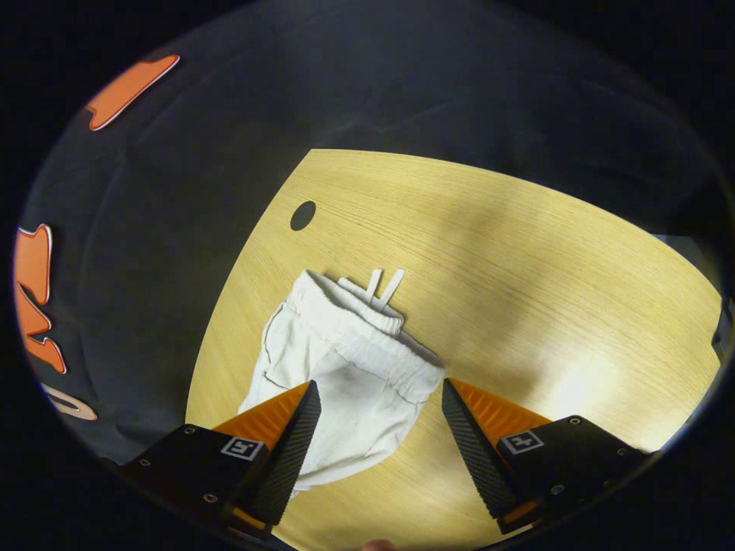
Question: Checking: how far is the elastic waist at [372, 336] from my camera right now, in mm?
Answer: 187 mm

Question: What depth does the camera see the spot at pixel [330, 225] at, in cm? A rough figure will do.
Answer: 31 cm

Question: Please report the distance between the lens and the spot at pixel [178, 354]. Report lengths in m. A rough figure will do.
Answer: 0.43 m

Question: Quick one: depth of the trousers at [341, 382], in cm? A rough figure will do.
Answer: 19 cm

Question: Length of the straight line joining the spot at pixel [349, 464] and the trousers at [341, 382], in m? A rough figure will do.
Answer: 0.10 m

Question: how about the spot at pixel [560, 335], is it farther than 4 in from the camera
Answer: yes

